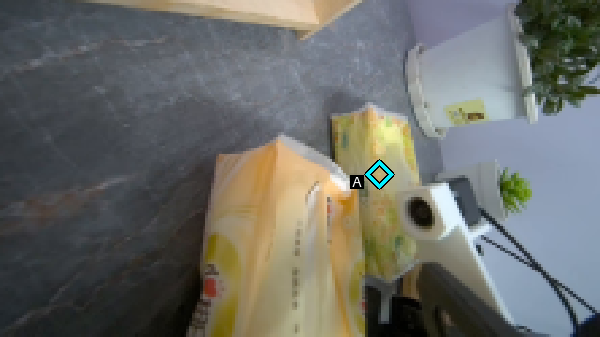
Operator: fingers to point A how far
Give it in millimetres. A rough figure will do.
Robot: 105 millimeters
